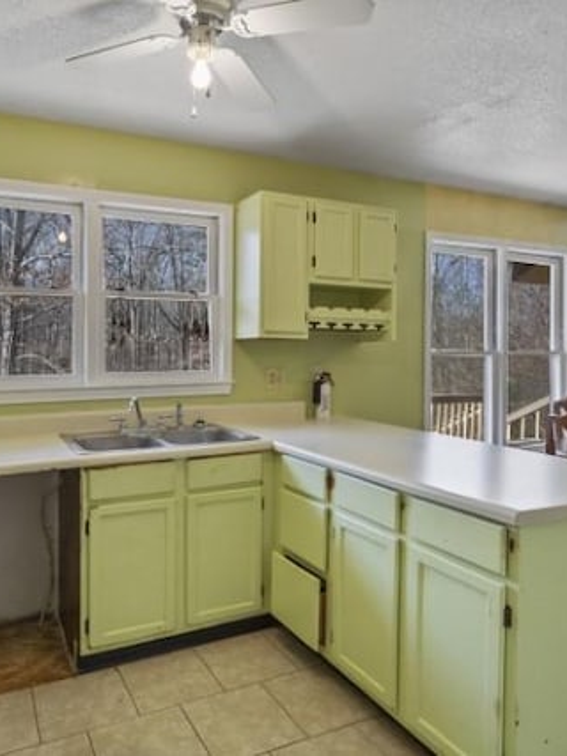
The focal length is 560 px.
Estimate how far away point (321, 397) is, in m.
3.318
